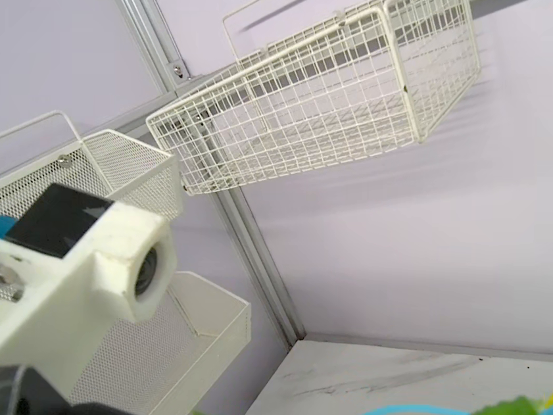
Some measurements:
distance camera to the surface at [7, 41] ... 0.51 m
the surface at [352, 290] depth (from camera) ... 0.65 m
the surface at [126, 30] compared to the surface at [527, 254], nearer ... the surface at [527, 254]
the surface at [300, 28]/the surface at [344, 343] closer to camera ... the surface at [300, 28]
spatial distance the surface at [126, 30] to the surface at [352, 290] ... 0.44 m
